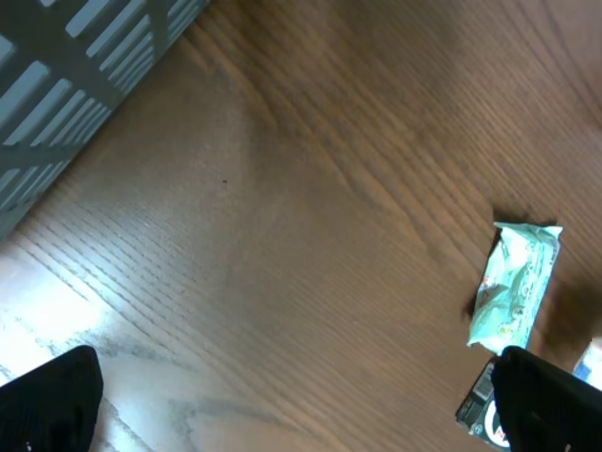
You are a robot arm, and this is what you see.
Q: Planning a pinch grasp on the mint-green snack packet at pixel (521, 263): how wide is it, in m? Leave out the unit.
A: 0.049
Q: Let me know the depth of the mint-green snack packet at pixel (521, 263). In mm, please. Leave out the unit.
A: 334
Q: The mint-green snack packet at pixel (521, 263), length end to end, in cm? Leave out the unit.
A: 11.0
